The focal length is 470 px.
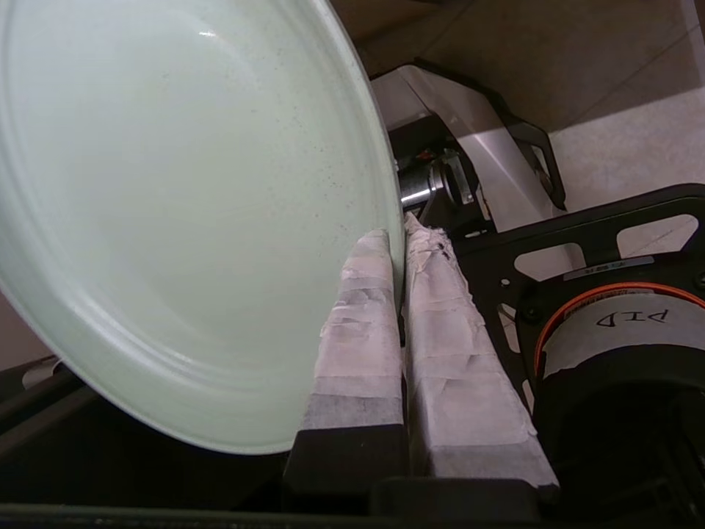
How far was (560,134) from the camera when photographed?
3.222 ft

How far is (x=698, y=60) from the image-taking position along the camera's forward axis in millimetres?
851

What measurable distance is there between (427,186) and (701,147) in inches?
21.40

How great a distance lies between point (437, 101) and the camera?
0.838 meters

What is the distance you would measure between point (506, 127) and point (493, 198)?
129mm

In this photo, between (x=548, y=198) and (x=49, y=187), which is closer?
(x=49, y=187)

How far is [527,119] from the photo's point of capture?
98.4cm

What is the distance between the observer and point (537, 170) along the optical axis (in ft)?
2.933

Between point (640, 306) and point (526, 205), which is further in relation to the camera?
point (526, 205)

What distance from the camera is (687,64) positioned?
860 millimetres

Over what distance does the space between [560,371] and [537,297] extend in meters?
0.067

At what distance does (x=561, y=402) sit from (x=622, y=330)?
41 millimetres

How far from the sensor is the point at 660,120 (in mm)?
916

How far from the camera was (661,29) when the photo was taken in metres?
0.848

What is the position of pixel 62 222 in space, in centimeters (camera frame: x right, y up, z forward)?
(-13.4, 1.9, 22.0)

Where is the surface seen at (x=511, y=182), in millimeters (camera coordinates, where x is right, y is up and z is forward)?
(285, 147, 858)

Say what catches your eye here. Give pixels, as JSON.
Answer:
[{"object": "dish", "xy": [144, 213]}]

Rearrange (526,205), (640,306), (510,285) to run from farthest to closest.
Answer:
1. (526,205)
2. (510,285)
3. (640,306)
